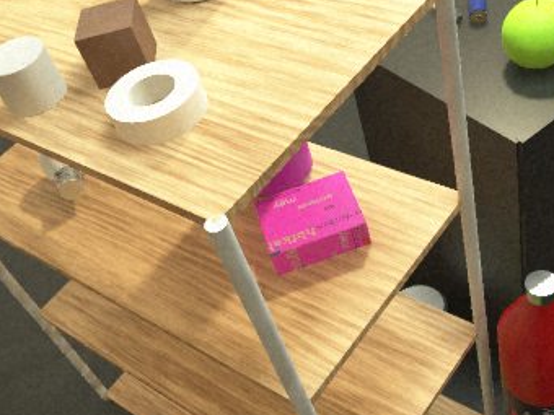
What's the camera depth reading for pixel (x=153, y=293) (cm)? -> 67.9
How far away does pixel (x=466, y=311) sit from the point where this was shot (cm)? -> 99.7
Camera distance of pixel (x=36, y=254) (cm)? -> 75.6
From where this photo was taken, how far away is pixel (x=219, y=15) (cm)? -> 57.0
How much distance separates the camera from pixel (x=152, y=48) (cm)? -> 54.9
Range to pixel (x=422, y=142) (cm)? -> 83.2
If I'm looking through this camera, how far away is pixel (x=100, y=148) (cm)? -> 49.4
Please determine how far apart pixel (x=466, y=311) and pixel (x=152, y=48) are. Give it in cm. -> 61.3
